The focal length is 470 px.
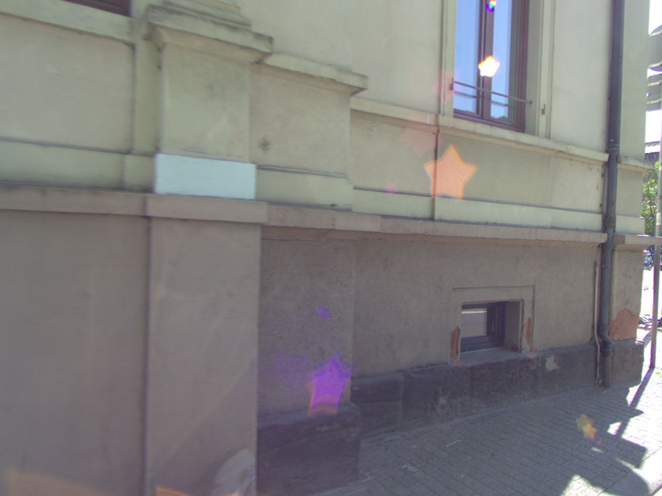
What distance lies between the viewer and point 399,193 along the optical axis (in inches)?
140

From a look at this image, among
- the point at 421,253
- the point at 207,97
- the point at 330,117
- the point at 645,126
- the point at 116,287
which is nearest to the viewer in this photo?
the point at 116,287

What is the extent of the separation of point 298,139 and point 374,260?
1109mm

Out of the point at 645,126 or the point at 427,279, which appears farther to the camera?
the point at 645,126

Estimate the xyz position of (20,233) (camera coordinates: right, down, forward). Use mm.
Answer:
(-1221, -56, 1917)

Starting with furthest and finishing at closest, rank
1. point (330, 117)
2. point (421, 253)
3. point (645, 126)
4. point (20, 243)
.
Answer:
point (645, 126) → point (421, 253) → point (330, 117) → point (20, 243)

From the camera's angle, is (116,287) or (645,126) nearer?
(116,287)

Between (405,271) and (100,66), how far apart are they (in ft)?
7.60

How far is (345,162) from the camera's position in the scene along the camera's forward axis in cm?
286

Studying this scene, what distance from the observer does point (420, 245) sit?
3613mm

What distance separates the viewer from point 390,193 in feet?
11.5

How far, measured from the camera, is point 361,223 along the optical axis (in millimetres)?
3210

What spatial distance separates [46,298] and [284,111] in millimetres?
1458

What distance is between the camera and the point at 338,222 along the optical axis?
2.66 metres

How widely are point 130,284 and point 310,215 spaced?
3.13ft

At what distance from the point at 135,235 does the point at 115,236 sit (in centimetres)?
8

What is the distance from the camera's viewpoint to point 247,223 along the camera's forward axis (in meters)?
2.36

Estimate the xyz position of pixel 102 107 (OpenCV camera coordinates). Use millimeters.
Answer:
(-1058, -632, 2235)

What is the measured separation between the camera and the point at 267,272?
2.56 m

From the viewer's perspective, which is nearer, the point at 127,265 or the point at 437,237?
the point at 127,265

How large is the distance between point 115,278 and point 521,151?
3515 mm

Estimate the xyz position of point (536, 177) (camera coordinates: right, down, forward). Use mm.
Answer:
(1925, -637, 4276)

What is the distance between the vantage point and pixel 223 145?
237 centimetres
